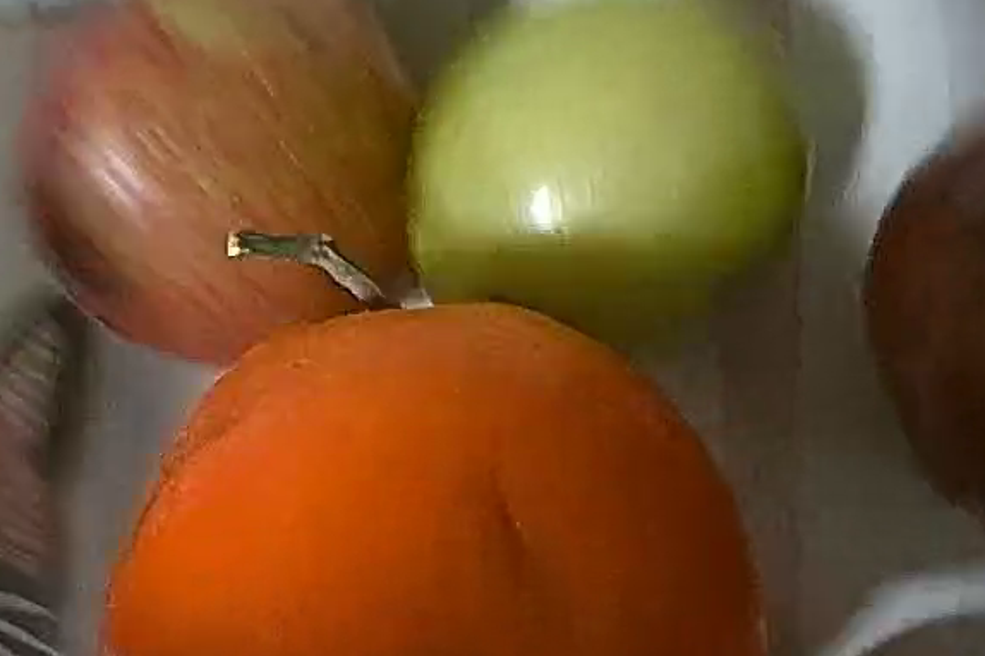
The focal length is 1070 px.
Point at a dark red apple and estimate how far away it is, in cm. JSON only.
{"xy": [239, 93], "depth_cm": 13.6}
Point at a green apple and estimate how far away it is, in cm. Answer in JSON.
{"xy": [610, 146], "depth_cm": 12.2}
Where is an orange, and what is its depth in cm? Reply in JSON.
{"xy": [429, 643], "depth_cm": 8.5}
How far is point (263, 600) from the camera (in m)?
0.089
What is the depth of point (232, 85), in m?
0.135
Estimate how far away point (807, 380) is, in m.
0.157
